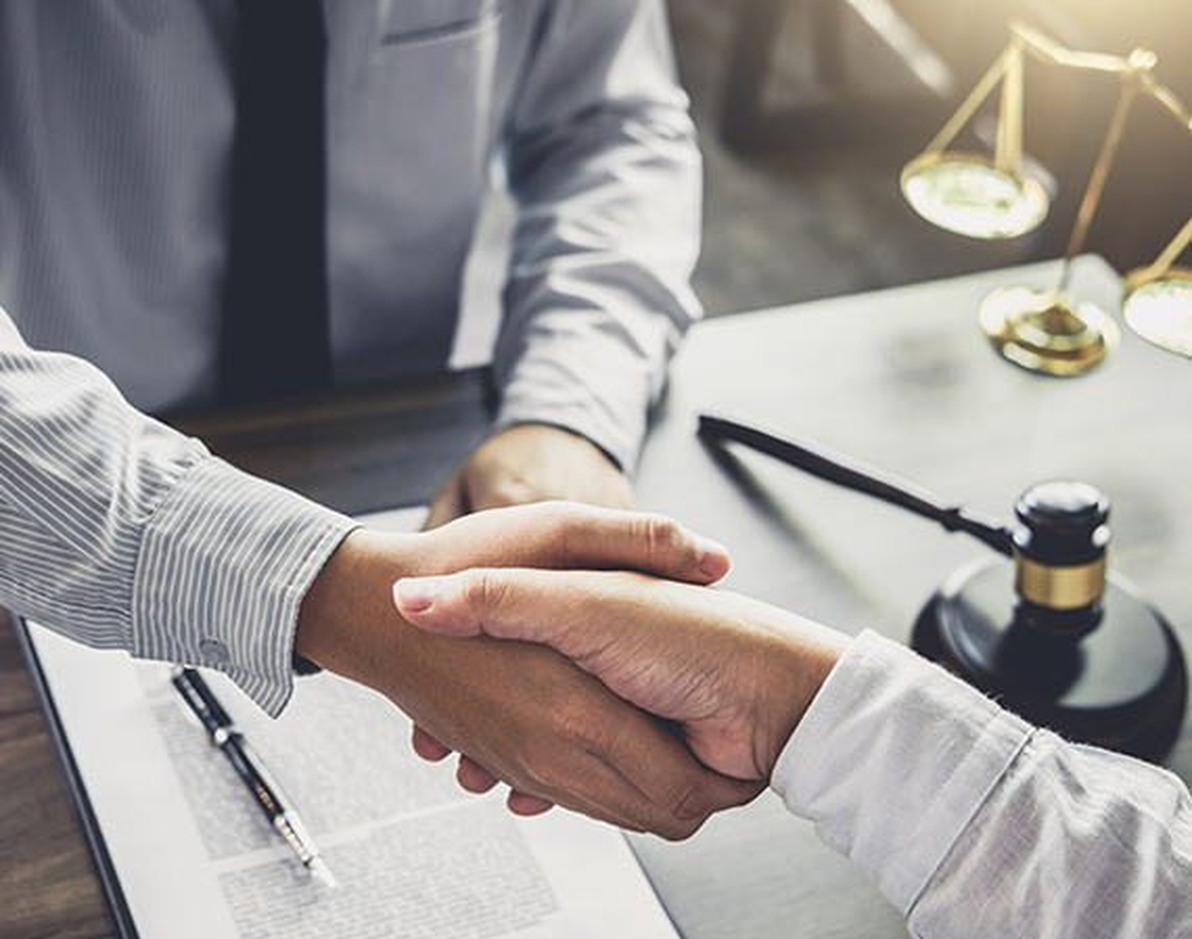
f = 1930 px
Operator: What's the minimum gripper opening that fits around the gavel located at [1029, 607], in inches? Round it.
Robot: 4 in
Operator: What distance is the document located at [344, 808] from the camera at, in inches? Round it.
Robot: 28 in
